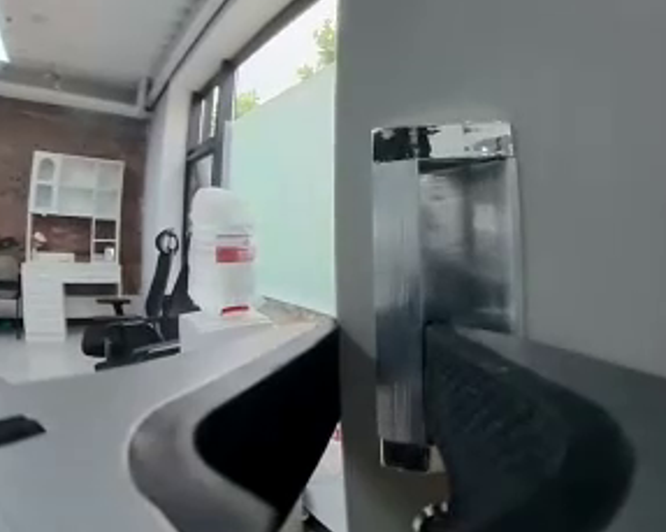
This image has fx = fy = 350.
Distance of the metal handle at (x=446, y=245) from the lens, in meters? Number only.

0.103

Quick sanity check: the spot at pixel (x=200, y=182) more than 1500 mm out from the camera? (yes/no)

yes

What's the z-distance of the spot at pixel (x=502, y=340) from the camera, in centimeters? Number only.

9.8

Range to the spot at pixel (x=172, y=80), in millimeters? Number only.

3071

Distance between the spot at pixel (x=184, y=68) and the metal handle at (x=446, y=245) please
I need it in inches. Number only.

135.4

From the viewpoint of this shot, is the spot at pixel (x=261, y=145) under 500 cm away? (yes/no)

yes

